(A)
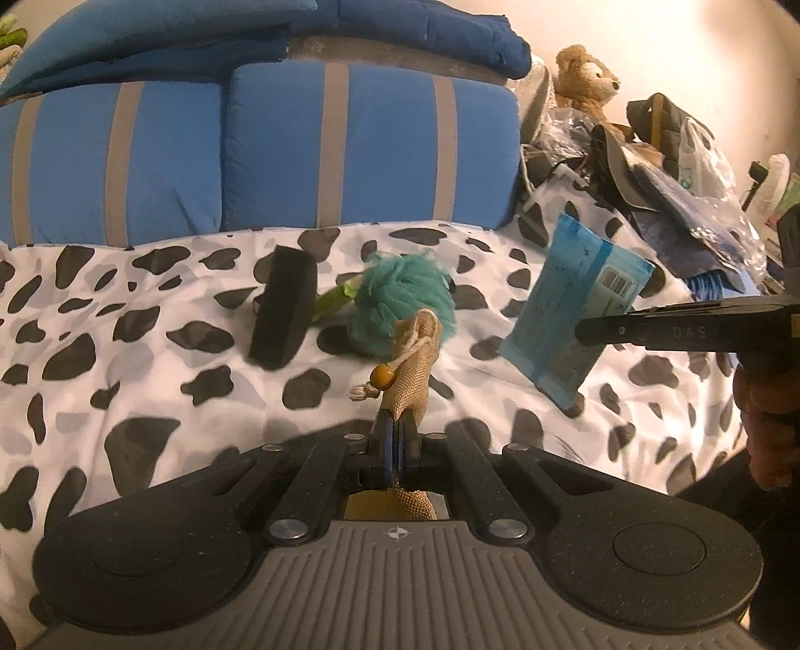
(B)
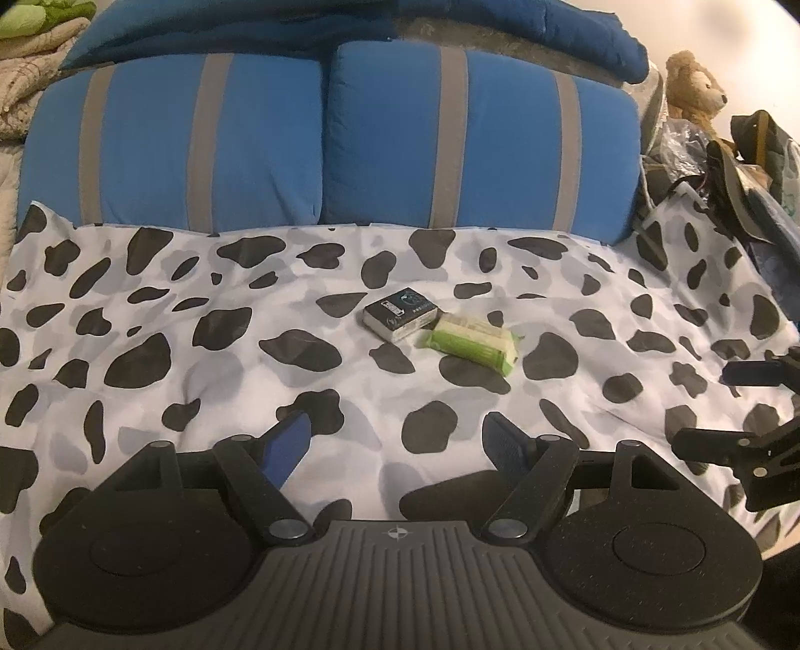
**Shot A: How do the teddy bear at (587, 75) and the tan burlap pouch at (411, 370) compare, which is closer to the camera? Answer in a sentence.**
When the teddy bear at (587, 75) and the tan burlap pouch at (411, 370) are compared by distance to the camera, the closer is the tan burlap pouch.

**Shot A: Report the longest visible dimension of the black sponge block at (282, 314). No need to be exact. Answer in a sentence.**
The longest side of the black sponge block at (282, 314) is approximately 0.13 m.

